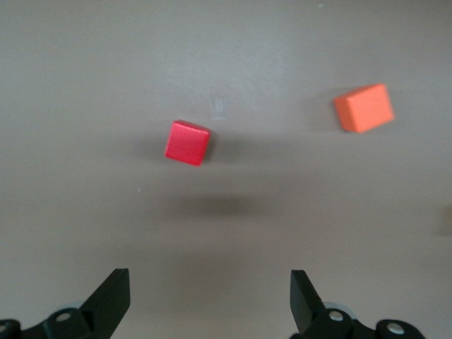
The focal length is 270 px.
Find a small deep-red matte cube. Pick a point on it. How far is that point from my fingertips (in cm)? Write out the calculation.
Where the fingertips would meet: at (211, 276), depth ≈ 16.4 cm
Small deep-red matte cube: at (188, 143), depth ≈ 36.6 cm
Forward = object depth − fingertip depth = 36.6 − 16.4 = 20.2 cm
Right of the fingertips ≈ -4.3 cm
Down from the fingertips ≈ -10.1 cm
Total distance = √(forward² + right² + down²) = √(20.2² + (-4.3)² + (-10.1)²) = 23.0 cm
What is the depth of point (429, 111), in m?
0.404
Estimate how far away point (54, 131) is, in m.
0.403
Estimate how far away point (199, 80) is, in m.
0.390
